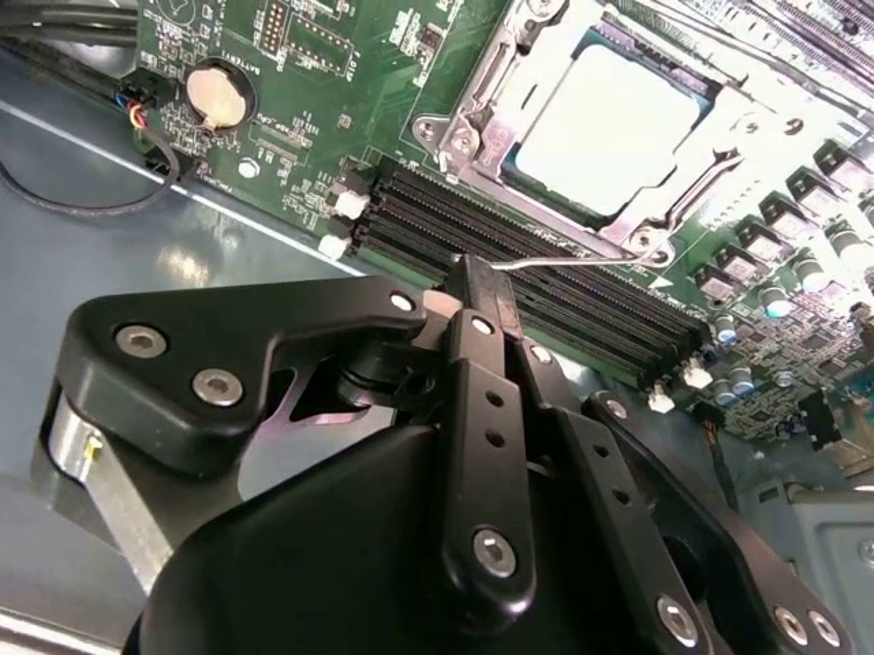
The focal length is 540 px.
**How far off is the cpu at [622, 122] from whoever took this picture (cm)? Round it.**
The camera is 16 cm from the cpu at [622, 122].

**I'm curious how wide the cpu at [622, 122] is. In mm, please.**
Roughly 42 mm.

